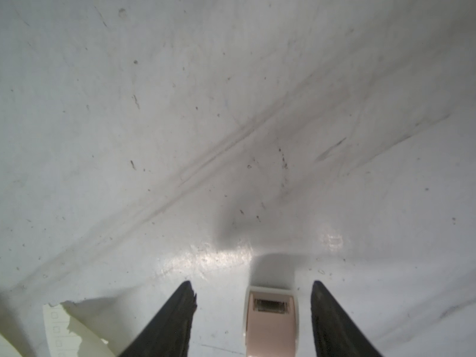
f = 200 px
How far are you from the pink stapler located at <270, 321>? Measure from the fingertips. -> 18 millimeters from the fingertips.
